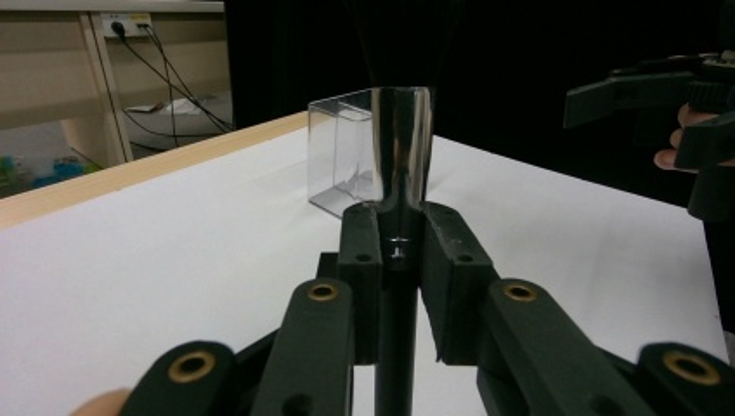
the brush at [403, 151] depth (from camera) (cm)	8.2
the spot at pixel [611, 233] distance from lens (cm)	39.3
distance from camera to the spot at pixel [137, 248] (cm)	29.9
